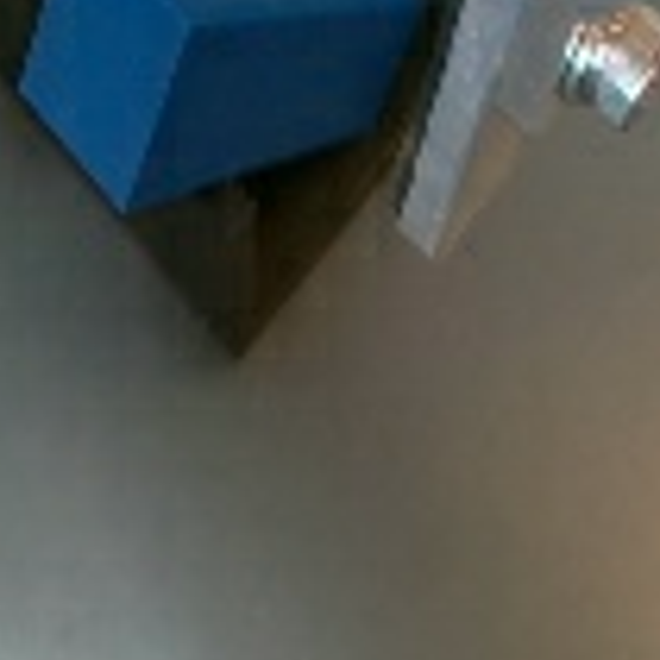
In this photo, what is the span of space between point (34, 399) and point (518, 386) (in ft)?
0.38

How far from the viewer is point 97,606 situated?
22.2 cm

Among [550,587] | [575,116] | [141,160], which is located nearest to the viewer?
[141,160]

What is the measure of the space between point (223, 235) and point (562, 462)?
0.09 metres

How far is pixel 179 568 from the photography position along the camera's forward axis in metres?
0.23

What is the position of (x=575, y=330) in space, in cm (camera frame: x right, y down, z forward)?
(5.8, -0.1, 25.3)

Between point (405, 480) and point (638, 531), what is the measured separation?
51 millimetres

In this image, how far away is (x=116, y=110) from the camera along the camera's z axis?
170mm

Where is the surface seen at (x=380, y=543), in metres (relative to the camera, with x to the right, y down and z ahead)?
(0.010, 0.035, 0.232)

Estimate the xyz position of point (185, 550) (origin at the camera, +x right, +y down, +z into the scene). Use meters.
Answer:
(-0.033, 0.037, 0.228)

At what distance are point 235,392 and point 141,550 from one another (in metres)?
0.04

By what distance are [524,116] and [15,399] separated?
0.15 m

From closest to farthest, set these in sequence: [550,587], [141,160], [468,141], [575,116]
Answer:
[468,141] → [141,160] → [550,587] → [575,116]

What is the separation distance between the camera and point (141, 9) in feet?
0.54

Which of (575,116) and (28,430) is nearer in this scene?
(28,430)

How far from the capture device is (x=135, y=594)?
22.4 centimetres

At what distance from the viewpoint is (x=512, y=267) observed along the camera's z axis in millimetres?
257

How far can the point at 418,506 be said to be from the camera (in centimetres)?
23.6

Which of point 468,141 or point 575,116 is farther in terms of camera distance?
point 575,116

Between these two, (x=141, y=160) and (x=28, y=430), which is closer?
(x=141, y=160)

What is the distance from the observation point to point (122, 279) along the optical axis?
0.25 meters

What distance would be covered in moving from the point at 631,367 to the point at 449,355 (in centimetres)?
4.2

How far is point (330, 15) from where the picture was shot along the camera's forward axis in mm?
202
